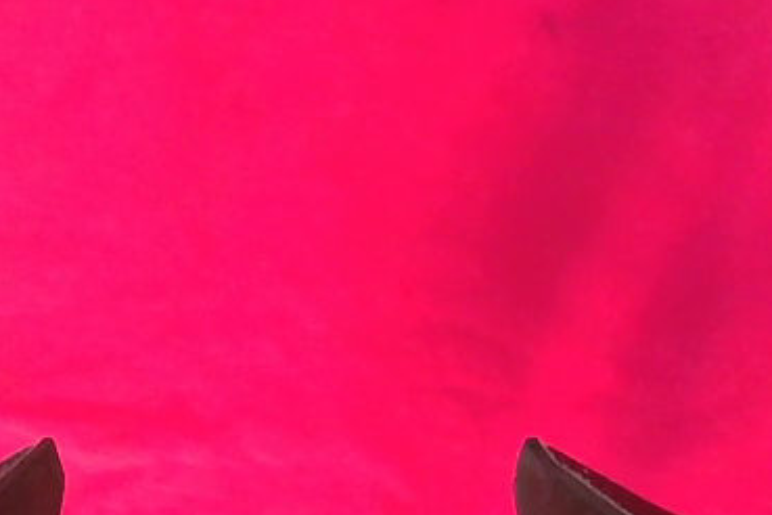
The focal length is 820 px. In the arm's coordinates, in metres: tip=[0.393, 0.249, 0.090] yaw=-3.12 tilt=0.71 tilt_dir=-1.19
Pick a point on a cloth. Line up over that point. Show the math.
Cloth: at (291, 183)
Spot straight below the gripper: (369, 375)
Offset right in the picture: about -0.020 m
Offset up in the picture: about 0.050 m
Picture right, in the arm's axes = (cos(yaw), sin(yaw)) = (cos(-3.12), sin(-3.12)) = (-1.000, -0.022)
Picture up, in the arm's axes = (-sin(yaw), cos(yaw)) = (0.022, -1.000)
Move = offset right * picture right + offset up * picture up = -0.020 * (-1.000, -0.022) + 0.050 * (0.022, -1.000) = (0.021, -0.050) m
Goal = tip + move = (0.393, 0.249) + (0.021, -0.050) = (0.414, 0.199) m
Distance to move = sqrt(0.021^2 + (-0.050)^2) = 0.054 m
Lined up before the move (within 0.02 m)? 0.054 >= 0.02, so no
